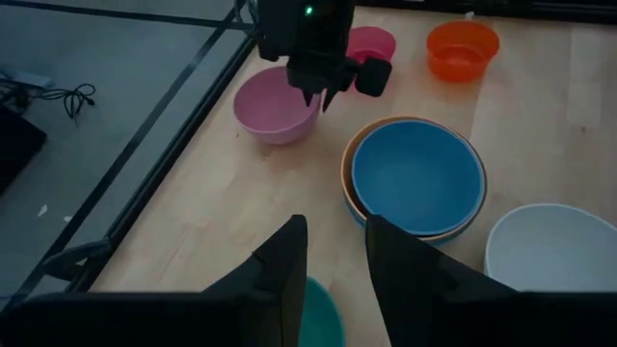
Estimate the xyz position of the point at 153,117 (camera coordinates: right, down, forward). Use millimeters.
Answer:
(-882, -335, 1743)

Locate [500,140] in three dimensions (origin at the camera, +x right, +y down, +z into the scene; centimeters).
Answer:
(29.7, -5.7, 48.5)

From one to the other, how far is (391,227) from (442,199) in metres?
0.310

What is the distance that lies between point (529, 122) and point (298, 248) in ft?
1.810

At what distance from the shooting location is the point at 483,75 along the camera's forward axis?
0.557 metres

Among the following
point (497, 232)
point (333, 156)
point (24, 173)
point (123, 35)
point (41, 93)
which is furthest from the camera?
point (123, 35)

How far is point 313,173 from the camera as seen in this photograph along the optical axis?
51.3 centimetres

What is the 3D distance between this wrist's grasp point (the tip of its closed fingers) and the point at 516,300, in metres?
0.071

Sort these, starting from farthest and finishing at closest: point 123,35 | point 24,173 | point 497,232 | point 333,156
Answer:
point 123,35, point 24,173, point 333,156, point 497,232

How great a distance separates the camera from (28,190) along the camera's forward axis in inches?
64.05

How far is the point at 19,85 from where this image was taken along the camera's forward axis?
206.5cm

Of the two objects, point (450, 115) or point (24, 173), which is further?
point (24, 173)

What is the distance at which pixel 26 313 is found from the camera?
3.5cm

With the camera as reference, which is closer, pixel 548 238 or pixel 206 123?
pixel 548 238

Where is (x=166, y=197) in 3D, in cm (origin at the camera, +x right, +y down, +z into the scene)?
(-25.1, 3.5, 53.9)

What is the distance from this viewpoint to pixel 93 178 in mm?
1594

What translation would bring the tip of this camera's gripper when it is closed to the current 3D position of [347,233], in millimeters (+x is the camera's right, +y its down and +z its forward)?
(43, 63, 343)

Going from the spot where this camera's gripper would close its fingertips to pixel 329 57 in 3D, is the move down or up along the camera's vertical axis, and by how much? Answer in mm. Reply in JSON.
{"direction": "up", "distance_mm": 164}

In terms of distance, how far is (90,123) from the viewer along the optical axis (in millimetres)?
1808

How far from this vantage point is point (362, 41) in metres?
0.624

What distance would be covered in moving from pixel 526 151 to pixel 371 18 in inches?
16.92

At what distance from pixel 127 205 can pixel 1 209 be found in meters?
1.679

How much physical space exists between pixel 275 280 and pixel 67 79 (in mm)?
2660

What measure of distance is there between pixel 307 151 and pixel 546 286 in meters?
0.375

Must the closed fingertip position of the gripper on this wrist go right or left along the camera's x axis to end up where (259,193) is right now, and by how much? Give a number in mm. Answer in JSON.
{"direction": "left", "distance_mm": 94}

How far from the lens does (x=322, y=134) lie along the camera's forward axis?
0.551 metres

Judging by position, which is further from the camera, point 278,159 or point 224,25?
point 224,25
